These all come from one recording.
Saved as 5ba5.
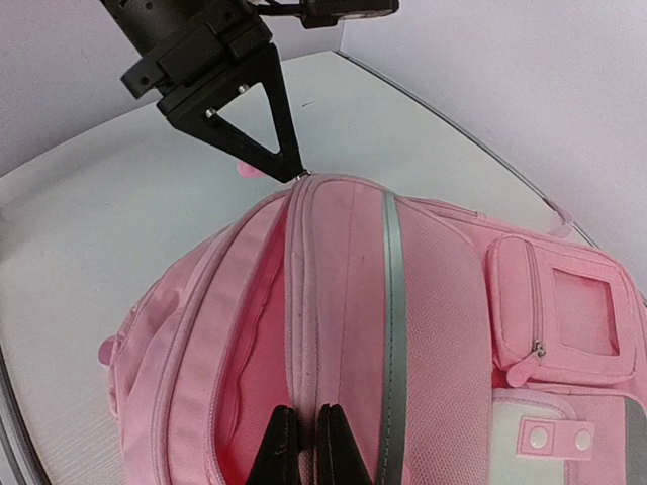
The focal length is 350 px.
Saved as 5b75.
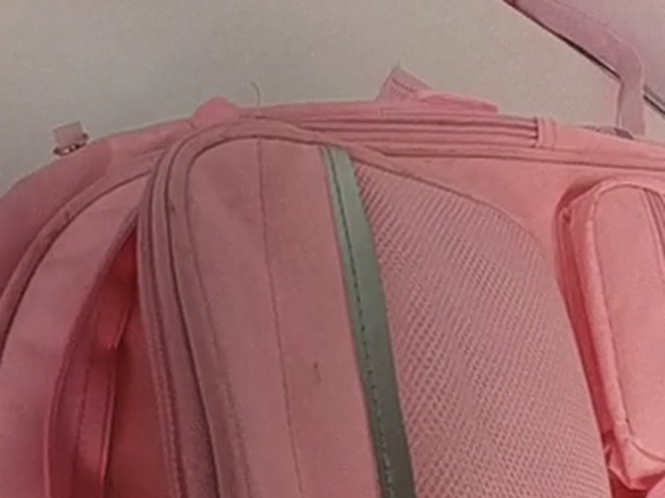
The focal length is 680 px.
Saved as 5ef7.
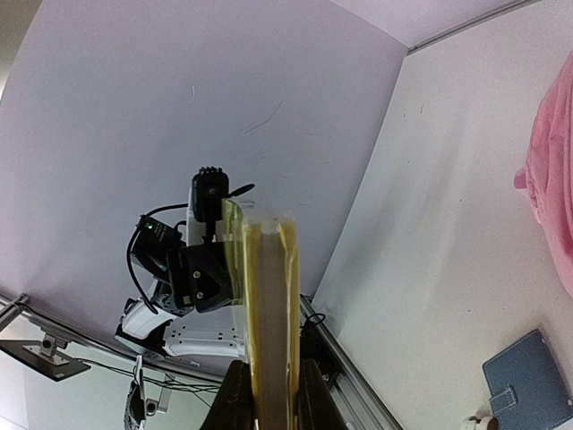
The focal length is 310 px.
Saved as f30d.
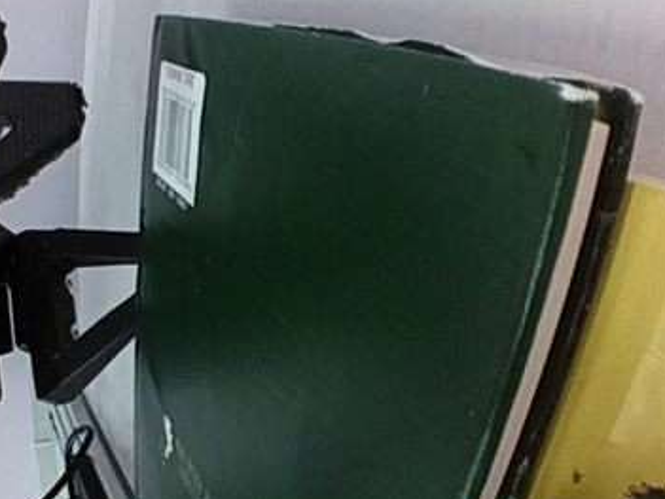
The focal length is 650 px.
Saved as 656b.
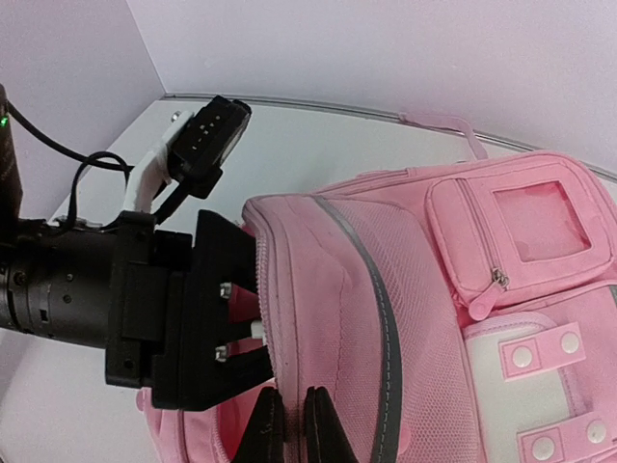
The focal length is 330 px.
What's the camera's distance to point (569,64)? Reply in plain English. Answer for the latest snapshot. The camera is 12.2 inches from point (569,64).
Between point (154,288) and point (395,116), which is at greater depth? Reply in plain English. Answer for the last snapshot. Point (395,116) sits farther back.
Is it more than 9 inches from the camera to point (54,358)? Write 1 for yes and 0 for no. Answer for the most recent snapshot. 1
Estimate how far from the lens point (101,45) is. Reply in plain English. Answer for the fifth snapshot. Roughly 19.9 inches.
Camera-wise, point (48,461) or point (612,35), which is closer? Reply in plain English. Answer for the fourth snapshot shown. Point (612,35) is nearer.
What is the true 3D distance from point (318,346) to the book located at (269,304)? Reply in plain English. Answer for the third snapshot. About 23.7 inches apart.
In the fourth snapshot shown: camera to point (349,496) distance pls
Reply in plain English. I'd estimate 4.0 inches.
